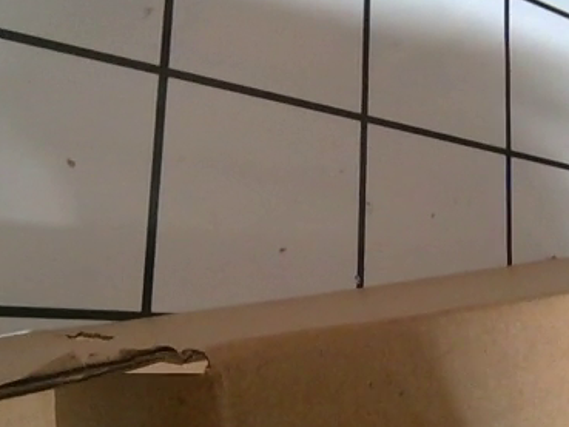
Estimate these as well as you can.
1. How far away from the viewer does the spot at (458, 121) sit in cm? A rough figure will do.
33
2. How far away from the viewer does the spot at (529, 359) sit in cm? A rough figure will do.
11
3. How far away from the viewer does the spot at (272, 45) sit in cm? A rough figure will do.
28
